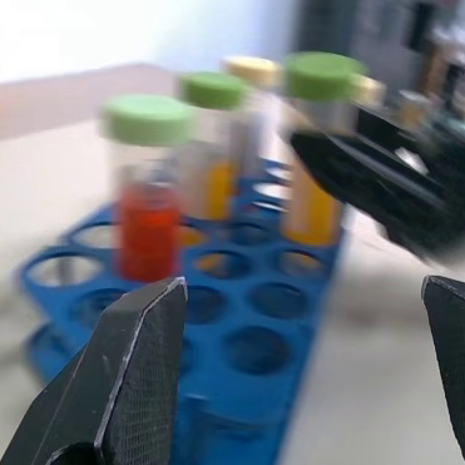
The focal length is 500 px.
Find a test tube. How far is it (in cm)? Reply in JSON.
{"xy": [216, 93], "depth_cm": 24.3}
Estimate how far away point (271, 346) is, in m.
0.201
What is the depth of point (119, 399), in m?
0.064
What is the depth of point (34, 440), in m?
0.060
